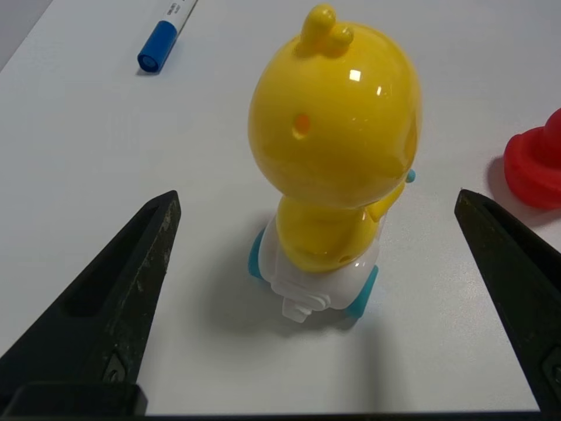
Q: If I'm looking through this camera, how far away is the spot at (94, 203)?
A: Around 21.8 cm
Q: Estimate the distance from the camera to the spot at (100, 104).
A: Around 26.0 cm
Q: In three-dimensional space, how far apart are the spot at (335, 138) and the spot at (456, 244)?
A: Around 12.4 cm
